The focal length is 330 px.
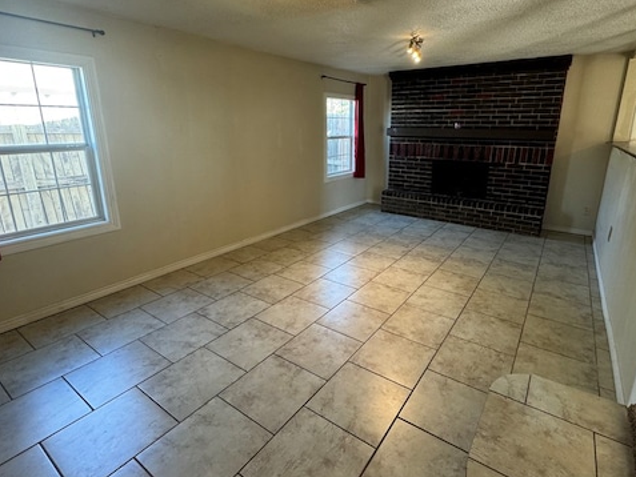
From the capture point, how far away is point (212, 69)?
345 cm

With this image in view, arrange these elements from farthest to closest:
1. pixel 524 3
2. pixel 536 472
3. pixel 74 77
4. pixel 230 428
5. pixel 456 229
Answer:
pixel 456 229, pixel 74 77, pixel 524 3, pixel 230 428, pixel 536 472

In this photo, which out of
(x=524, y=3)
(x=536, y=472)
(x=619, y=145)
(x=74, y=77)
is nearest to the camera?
(x=536, y=472)

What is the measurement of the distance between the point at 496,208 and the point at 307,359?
374 centimetres

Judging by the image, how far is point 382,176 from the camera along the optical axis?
20.5ft

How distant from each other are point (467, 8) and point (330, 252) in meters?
2.74

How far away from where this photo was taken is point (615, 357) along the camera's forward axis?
2.05 metres

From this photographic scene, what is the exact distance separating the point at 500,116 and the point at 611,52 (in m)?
1.35

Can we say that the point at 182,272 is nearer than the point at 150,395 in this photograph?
No

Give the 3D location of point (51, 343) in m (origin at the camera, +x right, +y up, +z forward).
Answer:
(-1.85, -0.71, 2.50)

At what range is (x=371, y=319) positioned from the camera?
266 centimetres

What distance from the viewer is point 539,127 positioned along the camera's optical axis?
166 inches

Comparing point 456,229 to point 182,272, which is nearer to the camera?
point 182,272

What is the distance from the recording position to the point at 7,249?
100 inches

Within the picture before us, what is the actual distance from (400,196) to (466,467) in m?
4.45

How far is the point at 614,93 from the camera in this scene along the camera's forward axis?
3777 mm

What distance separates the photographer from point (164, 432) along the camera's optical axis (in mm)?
1783

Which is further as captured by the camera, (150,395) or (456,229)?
(456,229)

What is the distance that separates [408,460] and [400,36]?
132 inches

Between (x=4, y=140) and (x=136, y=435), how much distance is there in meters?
2.26

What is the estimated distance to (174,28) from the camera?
300 cm

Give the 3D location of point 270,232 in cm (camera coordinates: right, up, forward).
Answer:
(-65, 11, 465)

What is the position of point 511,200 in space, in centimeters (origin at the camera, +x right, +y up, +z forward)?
(284, 57, 466)
